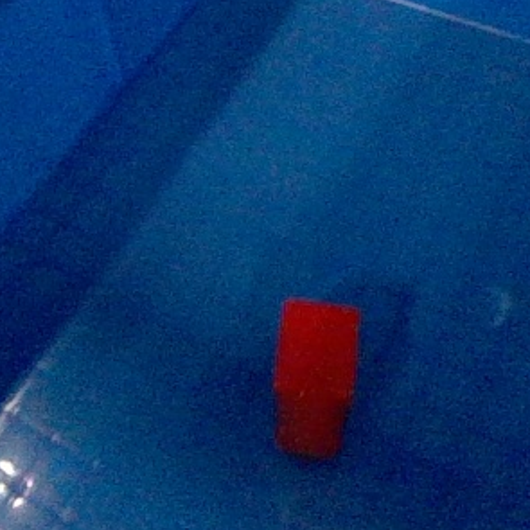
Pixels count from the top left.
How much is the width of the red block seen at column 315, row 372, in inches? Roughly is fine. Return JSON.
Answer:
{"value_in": 1}
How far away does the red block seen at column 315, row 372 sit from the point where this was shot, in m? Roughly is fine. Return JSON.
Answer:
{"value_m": 0.25}
